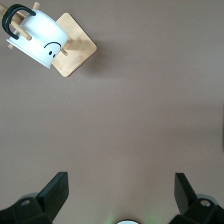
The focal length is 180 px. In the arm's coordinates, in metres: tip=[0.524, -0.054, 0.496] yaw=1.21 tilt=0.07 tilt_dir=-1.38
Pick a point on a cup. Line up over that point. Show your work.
Cup: at (37, 41)
Spot straight below the gripper: (138, 113)
Offset right in the image: about -0.192 m
Offset up in the image: about 0.186 m
Image right, in the arm's axes = (cos(yaw), sin(yaw)) = (cos(1.21), sin(1.21)) = (0.353, 0.936)
Image up, in the arm's axes = (-sin(yaw), cos(yaw)) = (-0.936, 0.353)
Move = offset right * image right + offset up * image up = -0.192 * (0.353, 0.936) + 0.186 * (-0.936, 0.353) = (-0.242, -0.114) m
New position = tip + move = (0.524, -0.054) + (-0.242, -0.114) = (0.282, -0.168) m
Distance to move = sqrt((-0.242)^2 + (-0.114)^2) = 0.268 m
Lined up already (within 0.02 m)? 0.268 >= 0.02, so no
